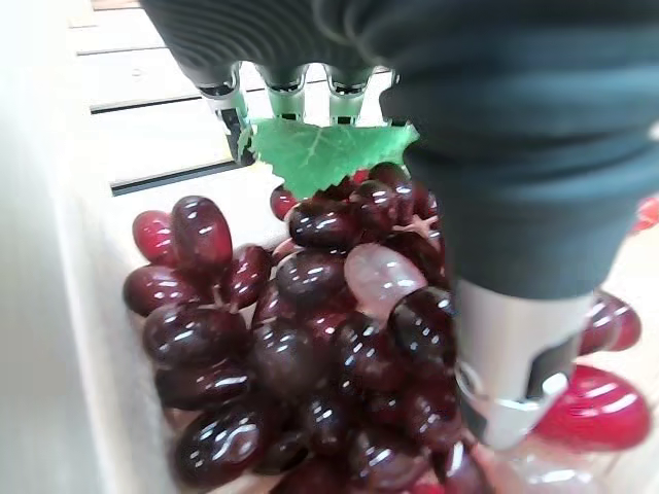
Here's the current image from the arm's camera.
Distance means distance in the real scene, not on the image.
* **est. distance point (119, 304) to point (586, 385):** 16.7 centimeters.
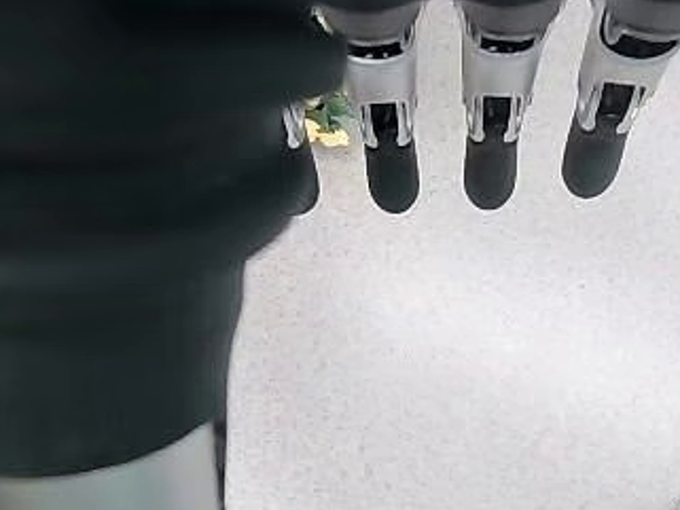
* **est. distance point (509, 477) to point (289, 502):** 19.3 centimeters.
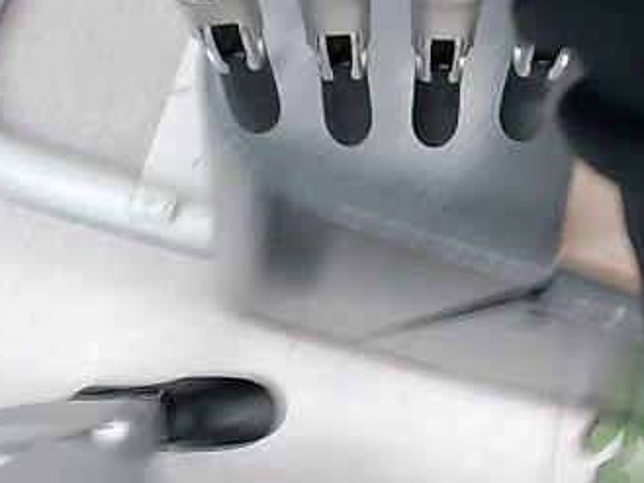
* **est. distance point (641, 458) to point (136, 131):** 61.7 centimeters.
